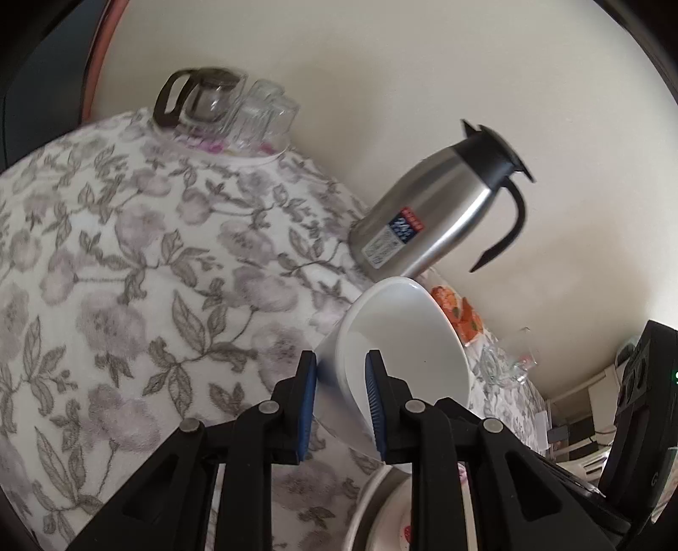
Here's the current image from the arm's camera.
Input: What's the camera's distance to pixel 421,334?
Output: about 0.179 m
Input: how far away is pixel 338,365 from the camera in this shot
Output: about 0.106 m
Input: distance camera pixel 540,254
Output: about 0.435 m
Input: Next, the distance between pixel 430,279 and pixel 421,334.
Output: about 0.336 m
Input: Depth of pixel 512,350 from the viewer?
Output: about 0.386 m
